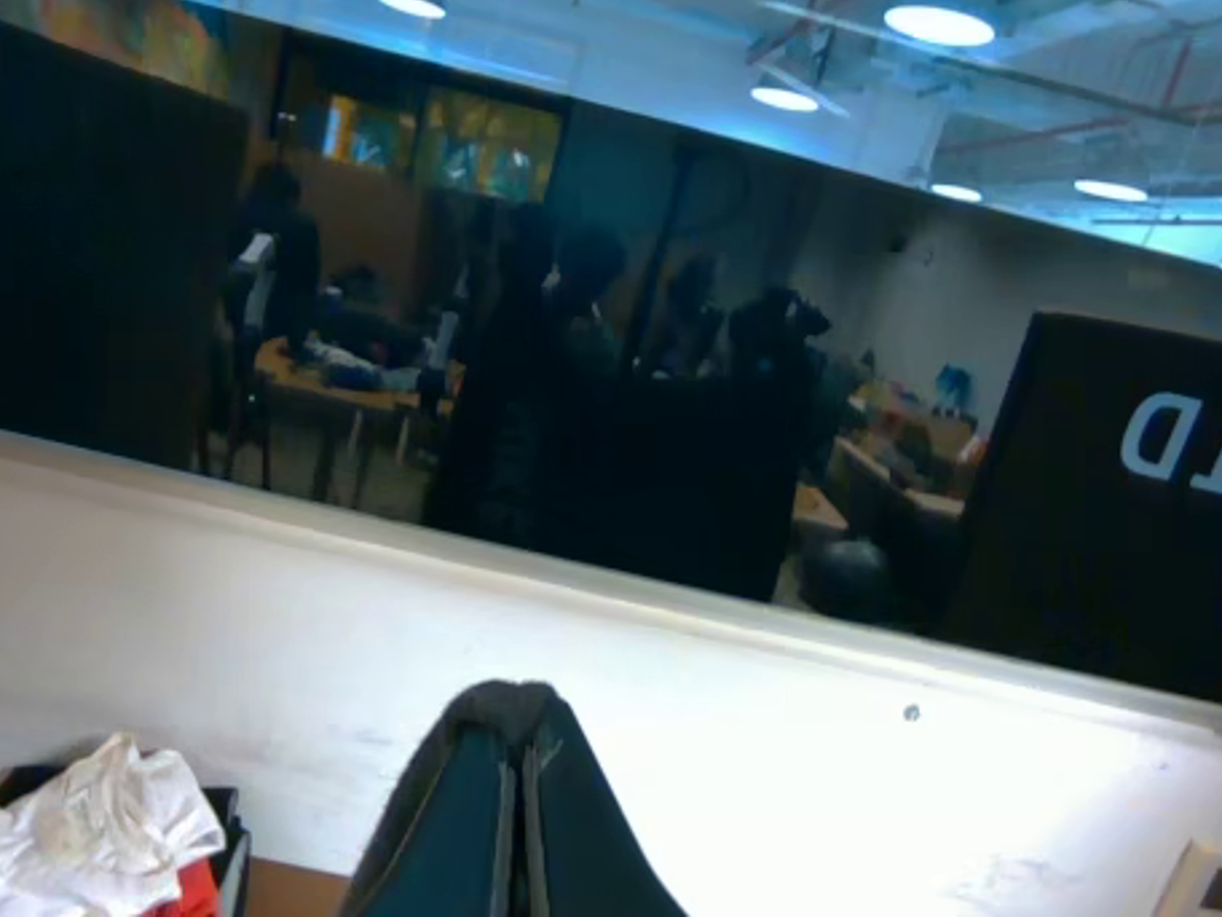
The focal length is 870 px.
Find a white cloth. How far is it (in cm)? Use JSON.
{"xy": [79, 853], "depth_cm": 72.8}
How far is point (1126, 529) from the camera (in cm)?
87.7
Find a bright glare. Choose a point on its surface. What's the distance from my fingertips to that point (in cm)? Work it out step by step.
Where the fingertips would meet: pixel (522, 745), depth ~ 9.5 cm
Bright glare: pixel (931, 22), depth ~ 83.3 cm
Forward = object depth - fingertip depth = 83.3 - 9.5 = 73.8 cm
Right of the fingertips ~ 38.7 cm
Down from the fingertips ~ -43.3 cm
Distance = sqrt(forward**2 + right**2 + down**2) = sqrt(73.8**2 + 38.7**2 + (-43.3)**2) = 93.9 cm
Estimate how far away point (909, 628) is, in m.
0.910
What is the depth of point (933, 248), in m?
0.828
